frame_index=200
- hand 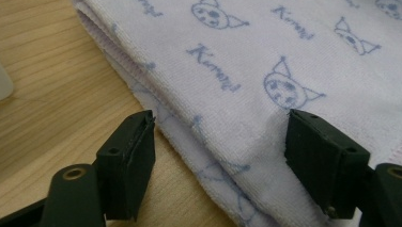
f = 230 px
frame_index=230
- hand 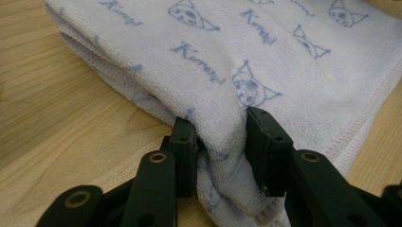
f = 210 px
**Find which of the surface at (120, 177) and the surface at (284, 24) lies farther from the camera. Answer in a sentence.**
Of the surface at (120, 177) and the surface at (284, 24), the one with the larger depth is the surface at (284, 24).

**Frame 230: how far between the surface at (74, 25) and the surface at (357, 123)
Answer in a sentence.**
A string stretched from the surface at (74, 25) to the surface at (357, 123) would measure 14.5 centimeters.

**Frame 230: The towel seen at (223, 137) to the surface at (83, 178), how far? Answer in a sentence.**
The segment joining the towel seen at (223, 137) and the surface at (83, 178) has a length of 6.9 centimeters.

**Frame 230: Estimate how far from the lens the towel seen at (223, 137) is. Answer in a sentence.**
Looking through the camera, the towel seen at (223, 137) is about 8.4 centimeters away.

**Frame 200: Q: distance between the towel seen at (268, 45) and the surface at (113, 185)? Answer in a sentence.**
The Euclidean distance from the towel seen at (268, 45) to the surface at (113, 185) measures 9.1 centimeters.

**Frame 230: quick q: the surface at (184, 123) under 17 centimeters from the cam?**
Yes.

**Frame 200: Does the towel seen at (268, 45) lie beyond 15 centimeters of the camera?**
No.

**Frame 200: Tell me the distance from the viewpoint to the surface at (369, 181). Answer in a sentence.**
The surface at (369, 181) lies at roughly 6.3 centimeters from the camera.

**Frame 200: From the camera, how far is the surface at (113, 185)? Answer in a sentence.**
Along the camera's viewing axis, the surface at (113, 185) is 6.3 centimeters out.

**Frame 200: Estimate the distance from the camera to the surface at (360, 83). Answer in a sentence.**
The image puts the surface at (360, 83) at a depth of 10.4 centimeters.

